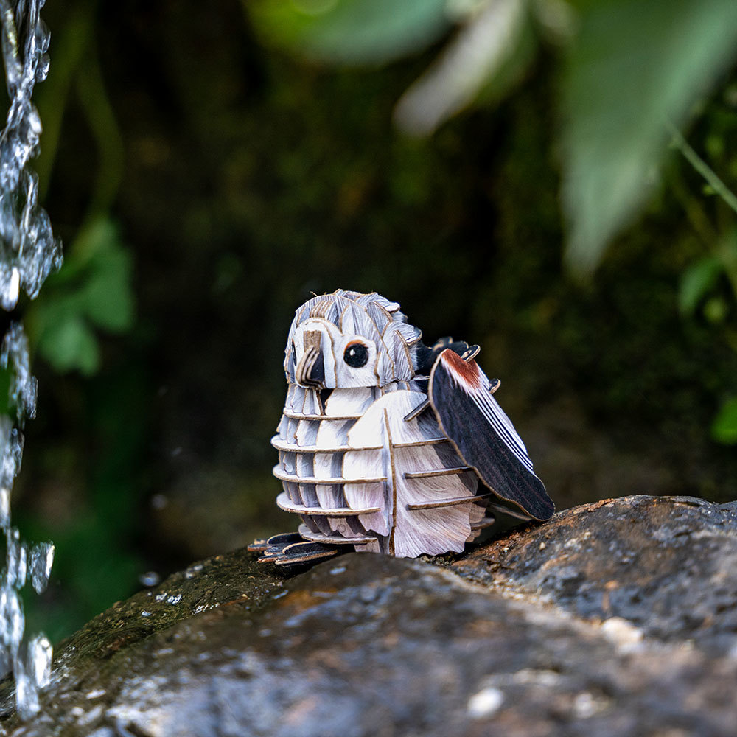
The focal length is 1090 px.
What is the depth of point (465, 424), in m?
0.272
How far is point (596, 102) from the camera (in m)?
0.137
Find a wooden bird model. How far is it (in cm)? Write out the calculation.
Position in the image: (389, 438)
Opposite edges: (290, 329), (477, 533)
Apparent size = sqrt((477 - 290)^2 + (533 - 329)^2) = 277 px
Physical size: about 7.0 cm
Depth = focal length * physical size / apparent size = 1090 * 7.0 / 277 = 27.5 cm
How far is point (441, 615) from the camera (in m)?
0.227
